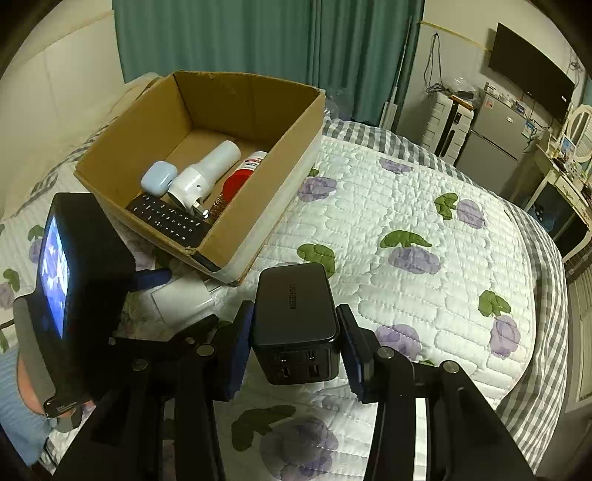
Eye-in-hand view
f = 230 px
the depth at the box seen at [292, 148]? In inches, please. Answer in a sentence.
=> The box seen at [292, 148] lies at roughly 6.8 inches from the camera.
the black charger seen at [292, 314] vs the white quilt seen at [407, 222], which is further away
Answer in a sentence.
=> When the black charger seen at [292, 314] and the white quilt seen at [407, 222] are compared by camera distance, the farther is the white quilt.
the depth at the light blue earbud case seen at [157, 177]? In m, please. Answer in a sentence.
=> The camera sees the light blue earbud case seen at [157, 177] at a depth of 0.246 meters.
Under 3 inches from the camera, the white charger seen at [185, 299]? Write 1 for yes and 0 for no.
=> 0
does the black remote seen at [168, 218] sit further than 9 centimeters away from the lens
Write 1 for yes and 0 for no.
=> 1
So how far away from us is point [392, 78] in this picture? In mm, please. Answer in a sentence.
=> The estimated depth of point [392, 78] from the camera is 1374 millimeters.
